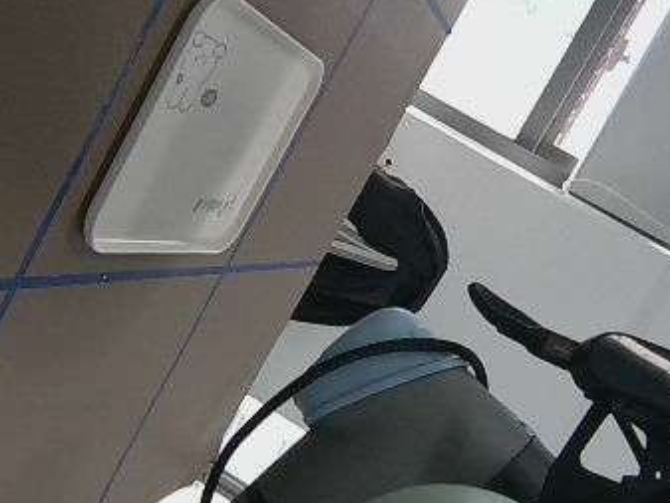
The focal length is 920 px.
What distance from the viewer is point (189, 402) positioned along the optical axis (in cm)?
121.3

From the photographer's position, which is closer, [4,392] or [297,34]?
[4,392]

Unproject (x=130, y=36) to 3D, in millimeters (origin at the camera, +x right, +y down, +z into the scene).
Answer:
(-136, -143, 628)

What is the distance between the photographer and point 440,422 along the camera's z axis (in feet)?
1.379

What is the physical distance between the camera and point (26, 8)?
0.523 metres

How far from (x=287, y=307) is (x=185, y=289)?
1.435 feet

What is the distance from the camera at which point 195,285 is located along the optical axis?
39.15 inches

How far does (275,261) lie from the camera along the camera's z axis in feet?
3.982

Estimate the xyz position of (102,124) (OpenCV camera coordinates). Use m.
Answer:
(-0.163, -0.089, 0.658)

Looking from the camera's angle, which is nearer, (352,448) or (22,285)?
(352,448)

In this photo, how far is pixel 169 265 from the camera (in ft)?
2.950

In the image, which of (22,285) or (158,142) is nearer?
(22,285)

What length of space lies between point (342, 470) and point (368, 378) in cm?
4.5

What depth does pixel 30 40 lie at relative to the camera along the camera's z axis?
540 mm

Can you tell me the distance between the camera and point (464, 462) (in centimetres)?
41.0

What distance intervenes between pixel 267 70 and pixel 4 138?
33.0 centimetres

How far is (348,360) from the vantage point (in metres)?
0.443

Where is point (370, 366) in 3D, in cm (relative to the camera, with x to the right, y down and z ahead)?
(1.7, 5.5, 44.0)

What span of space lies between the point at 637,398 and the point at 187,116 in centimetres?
50.6

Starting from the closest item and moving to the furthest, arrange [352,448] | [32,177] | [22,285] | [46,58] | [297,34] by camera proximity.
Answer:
[352,448]
[46,58]
[32,177]
[22,285]
[297,34]

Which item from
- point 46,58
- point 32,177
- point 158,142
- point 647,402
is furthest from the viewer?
point 158,142

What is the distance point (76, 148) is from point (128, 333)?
0.298 meters

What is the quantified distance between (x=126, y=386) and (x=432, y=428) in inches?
24.29
